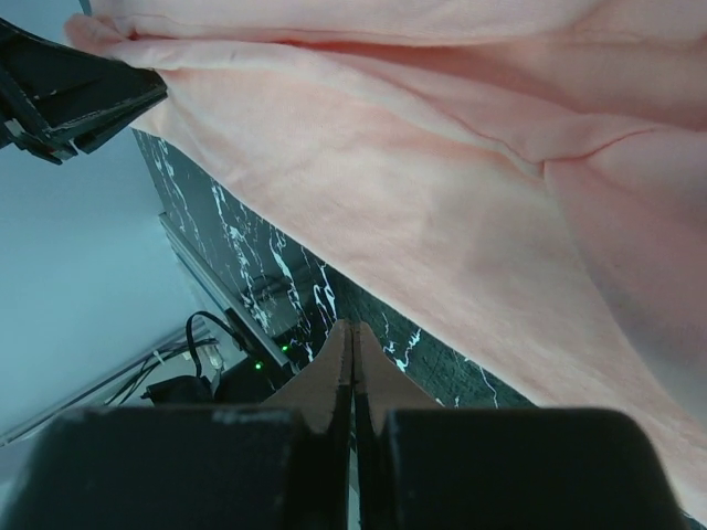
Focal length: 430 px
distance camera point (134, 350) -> Roughly 80.9 cm from the viewpoint.
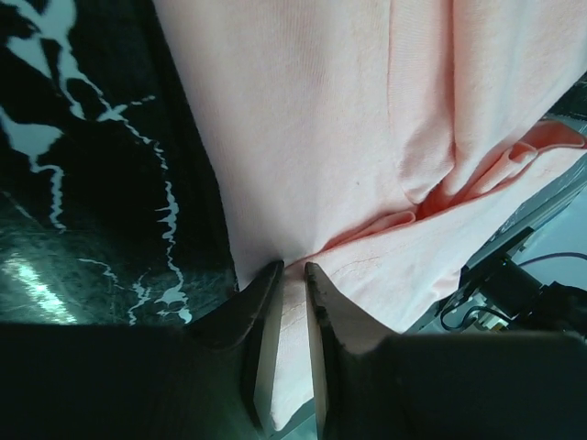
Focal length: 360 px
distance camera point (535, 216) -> Roughly 51.3 cm from the viewpoint.
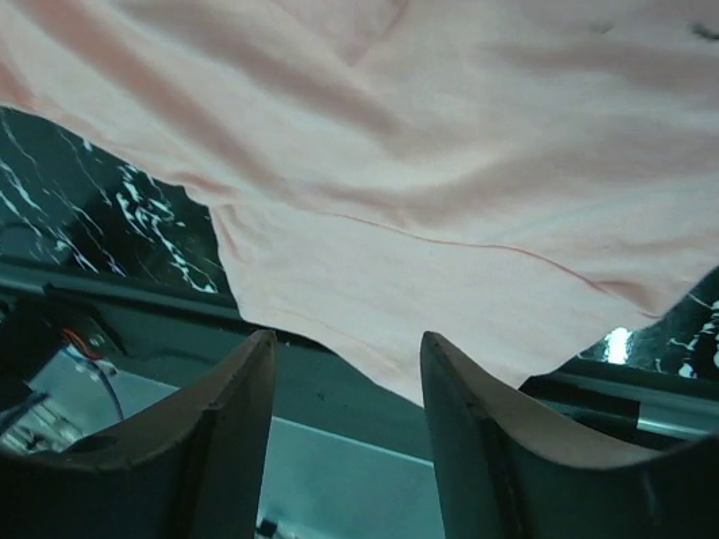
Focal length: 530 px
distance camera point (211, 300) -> Roughly 38.9 cm from the viewpoint.
